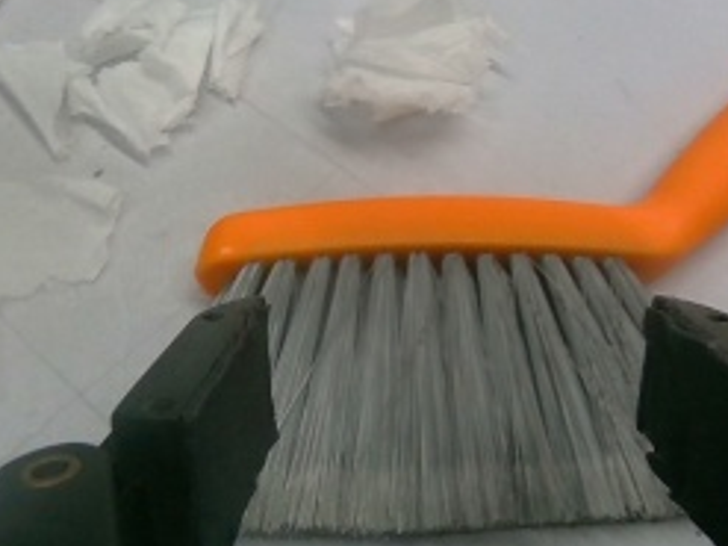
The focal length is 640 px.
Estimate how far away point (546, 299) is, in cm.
15.3
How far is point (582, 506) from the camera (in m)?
0.135
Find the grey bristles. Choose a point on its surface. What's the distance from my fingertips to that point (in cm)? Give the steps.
Where the fingertips would meet: pixel (450, 343), depth ≈ 11.2 cm
Grey bristles: pixel (446, 396), depth ≈ 13.3 cm
Ahead = object depth - fingertip depth = 13.3 - 11.2 = 2.1 cm
Right of the fingertips ≈ 0.1 cm
Down from the fingertips ≈ 1.2 cm
Straight-line distance = sqrt(ahead^2 + right^2 + down^2) = sqrt(2.1^2 + 0.1^2 + 1.2^2) = 2.4 cm
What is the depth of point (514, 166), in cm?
19.0
